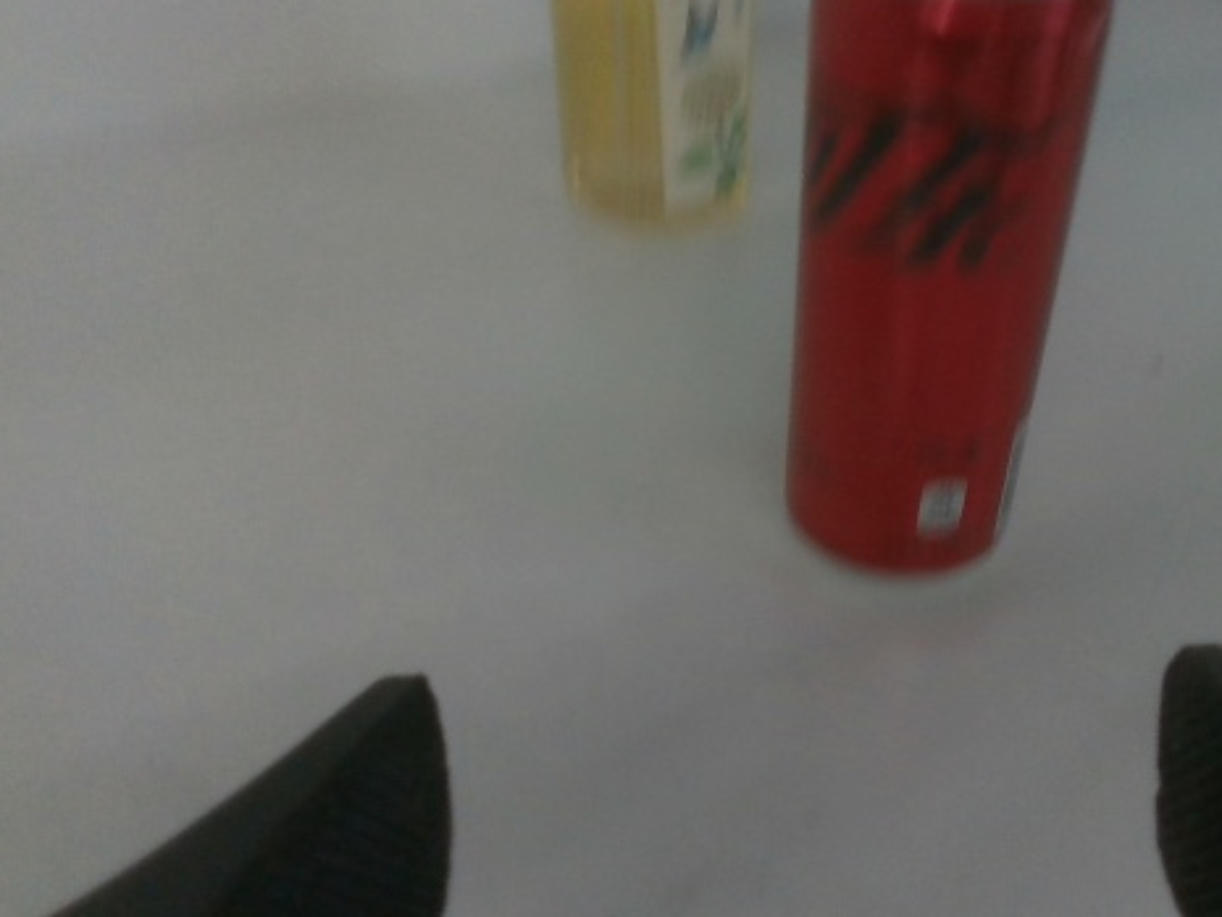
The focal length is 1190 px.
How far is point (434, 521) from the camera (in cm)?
30.1
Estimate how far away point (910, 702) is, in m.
0.259
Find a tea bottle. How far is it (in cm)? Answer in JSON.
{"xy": [655, 93], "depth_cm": 41.9}
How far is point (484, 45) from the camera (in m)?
0.569
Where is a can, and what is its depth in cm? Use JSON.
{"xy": [939, 264], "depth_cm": 22.5}
